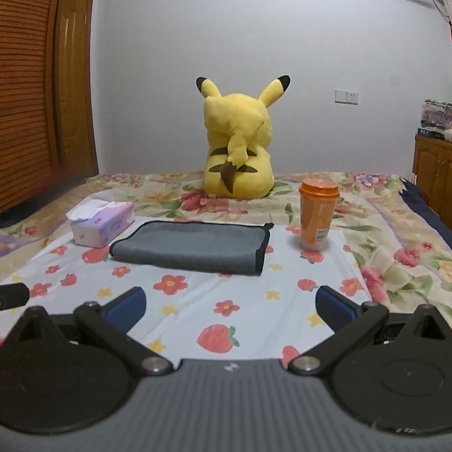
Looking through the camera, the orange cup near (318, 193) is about 0.45 metres away.
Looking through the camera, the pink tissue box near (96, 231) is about 0.50 metres away.
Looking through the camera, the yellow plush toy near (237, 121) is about 0.73 metres away.
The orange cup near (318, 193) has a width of 0.07 metres.
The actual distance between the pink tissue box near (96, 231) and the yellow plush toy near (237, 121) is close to 0.50 metres.
